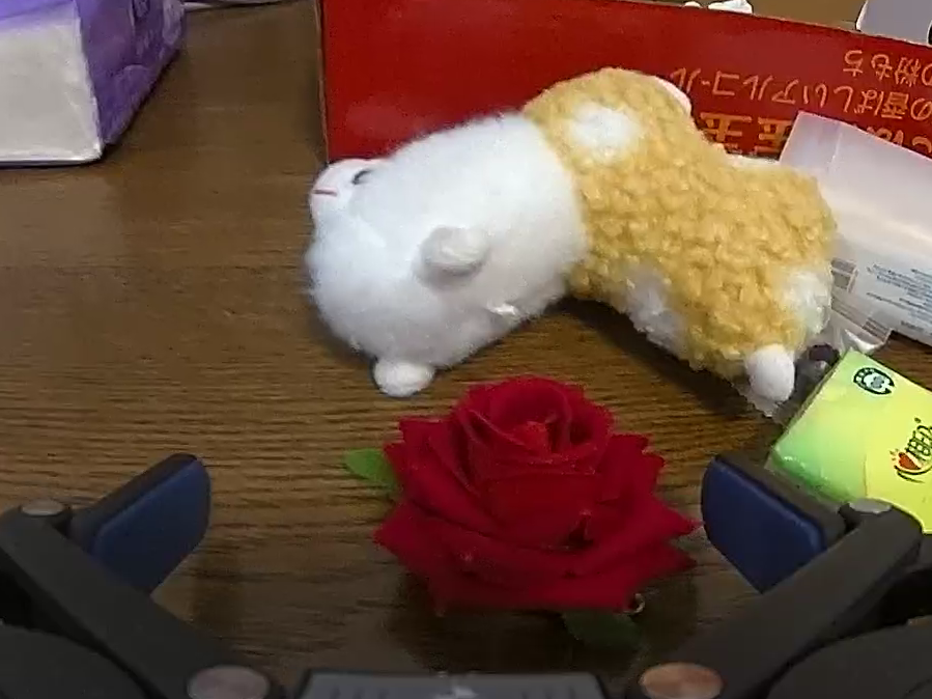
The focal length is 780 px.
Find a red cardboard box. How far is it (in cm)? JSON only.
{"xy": [885, 11], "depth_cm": 42.1}
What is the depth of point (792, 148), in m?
0.222
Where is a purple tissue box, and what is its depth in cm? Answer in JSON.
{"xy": [38, 72], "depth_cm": 25.0}
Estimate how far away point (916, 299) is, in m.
0.201
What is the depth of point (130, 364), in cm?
19.7
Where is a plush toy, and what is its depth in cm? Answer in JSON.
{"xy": [597, 189], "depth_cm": 19.0}
